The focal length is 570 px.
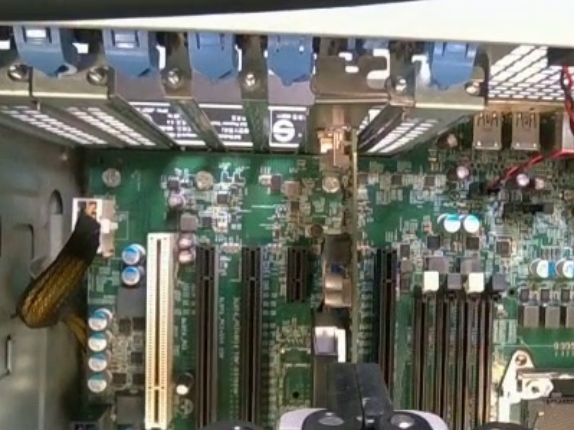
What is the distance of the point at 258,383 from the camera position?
0.845 ft

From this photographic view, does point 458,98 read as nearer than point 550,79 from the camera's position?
Yes

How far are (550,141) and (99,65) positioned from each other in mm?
197

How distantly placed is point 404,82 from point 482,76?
0.023 m

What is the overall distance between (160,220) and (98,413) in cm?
8.8

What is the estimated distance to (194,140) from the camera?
0.776ft

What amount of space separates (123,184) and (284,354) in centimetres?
10.8

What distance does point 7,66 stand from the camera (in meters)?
0.149

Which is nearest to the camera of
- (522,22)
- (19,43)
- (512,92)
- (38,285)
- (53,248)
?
(522,22)

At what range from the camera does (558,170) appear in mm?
266

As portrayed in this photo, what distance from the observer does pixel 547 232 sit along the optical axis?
0.266 meters

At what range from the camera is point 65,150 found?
250mm

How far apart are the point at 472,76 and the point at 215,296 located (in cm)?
15.1

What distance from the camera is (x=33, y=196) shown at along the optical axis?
0.223m

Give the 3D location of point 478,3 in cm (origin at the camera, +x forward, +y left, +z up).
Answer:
(11.2, -3.8, 4.2)

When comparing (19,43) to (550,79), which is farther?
(550,79)

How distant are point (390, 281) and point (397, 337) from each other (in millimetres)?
29

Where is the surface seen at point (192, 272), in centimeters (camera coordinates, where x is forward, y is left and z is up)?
(26.0, 4.3, -2.6)

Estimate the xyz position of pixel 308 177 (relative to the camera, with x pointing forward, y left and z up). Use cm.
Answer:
(26.5, -1.0, 1.7)

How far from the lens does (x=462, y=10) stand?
0.112 metres

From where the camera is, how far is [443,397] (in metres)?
0.261

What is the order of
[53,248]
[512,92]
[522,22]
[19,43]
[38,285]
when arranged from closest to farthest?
1. [522,22]
2. [19,43]
3. [38,285]
4. [512,92]
5. [53,248]

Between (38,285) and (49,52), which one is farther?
(38,285)
